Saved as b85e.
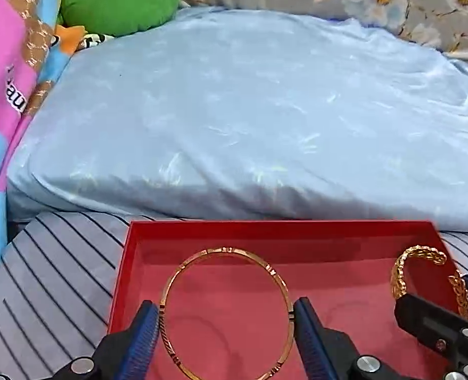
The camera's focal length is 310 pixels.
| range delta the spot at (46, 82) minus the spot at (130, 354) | 0.325 meters |
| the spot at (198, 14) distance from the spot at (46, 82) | 0.550 meters |
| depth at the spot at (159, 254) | 0.224 meters |
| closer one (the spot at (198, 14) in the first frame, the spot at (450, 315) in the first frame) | The spot at (450, 315) in the first frame |
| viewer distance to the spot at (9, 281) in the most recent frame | 0.208 meters |
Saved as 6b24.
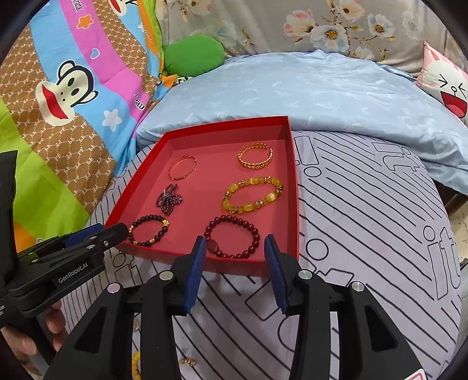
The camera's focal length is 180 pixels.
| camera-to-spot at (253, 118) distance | 0.285 meters |
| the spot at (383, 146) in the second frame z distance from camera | 0.245 meters |
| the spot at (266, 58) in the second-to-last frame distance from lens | 0.529 meters |
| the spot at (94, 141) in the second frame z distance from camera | 0.312 meters |
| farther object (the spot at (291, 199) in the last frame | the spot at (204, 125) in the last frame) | The spot at (204, 125) in the last frame |
